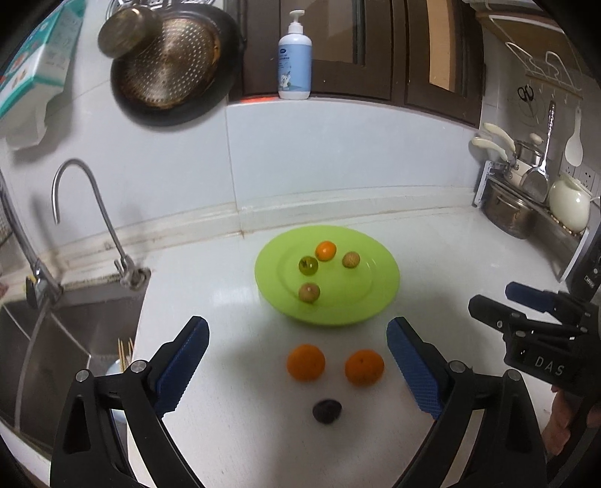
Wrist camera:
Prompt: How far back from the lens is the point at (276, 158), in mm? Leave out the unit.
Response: 384

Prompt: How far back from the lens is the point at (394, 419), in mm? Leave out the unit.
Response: 175

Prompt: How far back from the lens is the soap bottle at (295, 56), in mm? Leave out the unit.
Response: 277

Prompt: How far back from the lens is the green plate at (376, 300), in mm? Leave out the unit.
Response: 287

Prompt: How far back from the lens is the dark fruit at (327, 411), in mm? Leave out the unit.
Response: 174

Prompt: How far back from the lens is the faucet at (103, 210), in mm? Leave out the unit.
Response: 251

